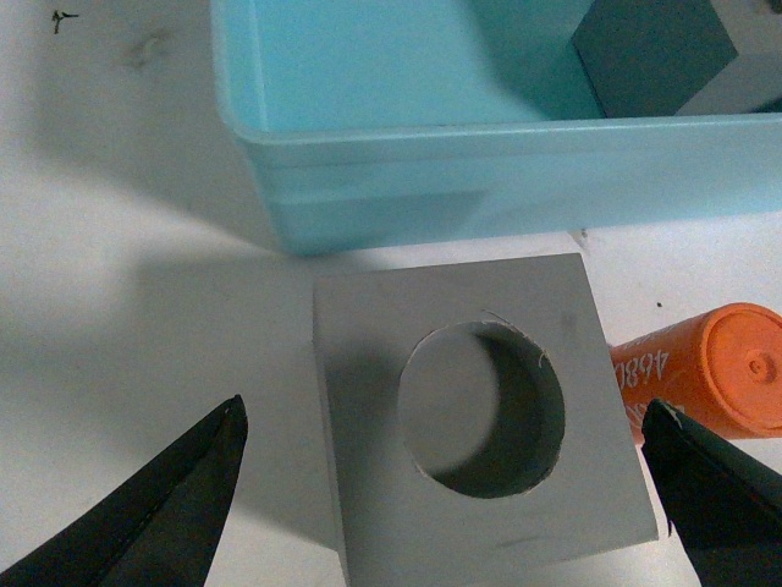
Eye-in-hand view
<question>Homework: given the wrist camera view, must the robot's hand move up or down to point directly at the blue box located at (489, 147)?</question>
<answer>Up</answer>
<question>The orange cylinder located at (715, 385), left of the hand or right of it?</question>
<answer>Right</answer>
<question>lateral offset of the blue box located at (489, 147) from the gripper fingers?</question>
<answer>Right 0.021 m</answer>
<question>Along the approach axis only, how far from the fingertips to the blue box located at (489, 147)?</question>
<answer>~0.074 m</answer>
<question>find the forward offset of the orange cylinder located at (715, 385) from the fingertips along the tool axis</question>
<answer>~0.044 m</answer>
